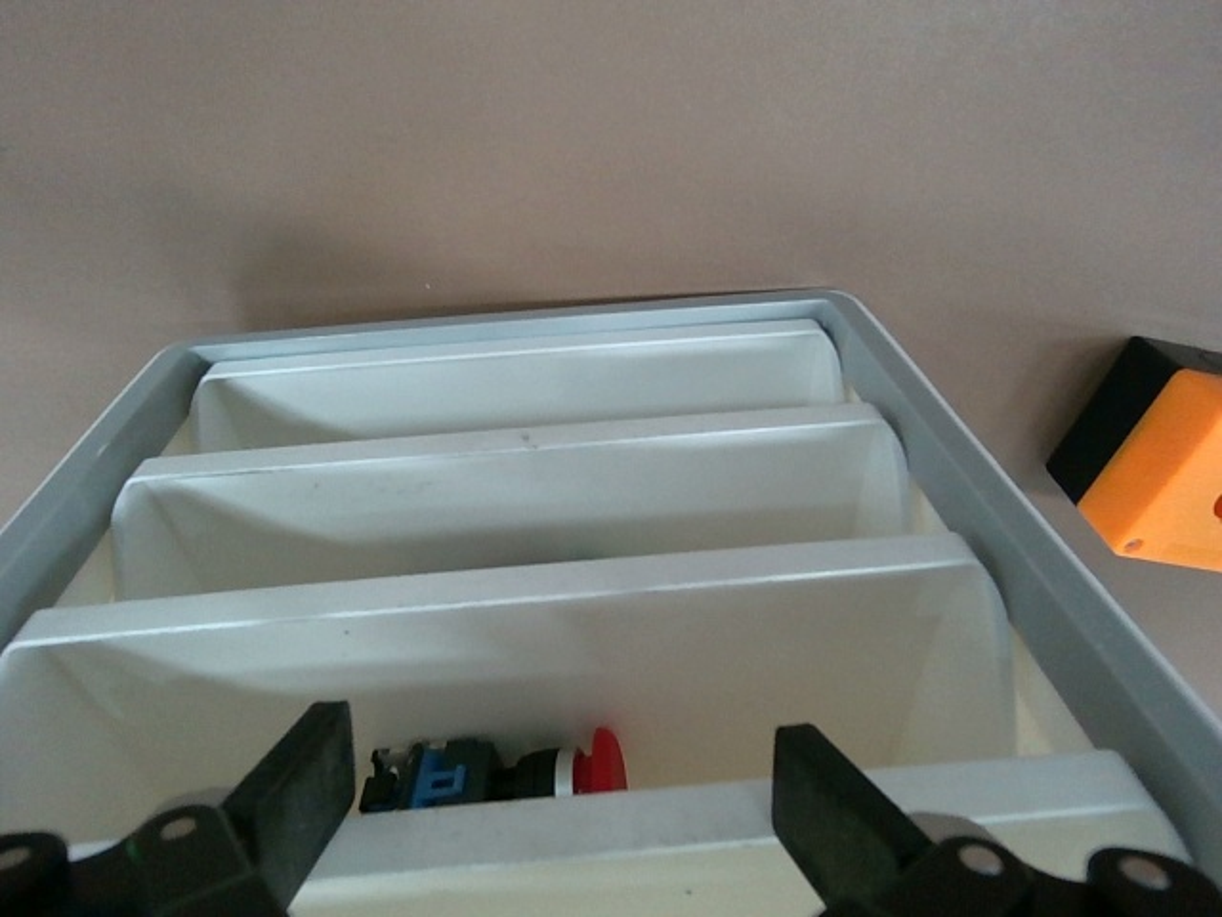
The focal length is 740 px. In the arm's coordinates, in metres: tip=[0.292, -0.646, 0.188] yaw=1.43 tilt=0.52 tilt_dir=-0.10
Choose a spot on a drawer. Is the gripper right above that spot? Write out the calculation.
Drawer: at (575, 841)
Where the gripper would land: (570, 746)
Offset right in the picture ≈ 0.002 m
Offset up in the picture ≈ 0.002 m
Picture right, in the arm's axes = (cos(yaw), sin(yaw)) = (cos(1.43), sin(1.43)) = (0.140, 0.990)
Picture up, in the arm's axes = (-sin(yaw), cos(yaw)) = (-0.990, 0.140)
Move = offset right × picture right + offset up × picture up = 0.002 × (0.140, 0.990) + 0.002 × (-0.990, 0.140) = (-0.002, 0.002) m
Goal = tip + move = (0.292, -0.646) + (-0.002, 0.002) = (0.290, -0.644) m
Distance to move = √((-0.002)² + 0.002²) = 0.003 m
Lined up (within 0.02 m)? 0.003 < 0.02, so yes
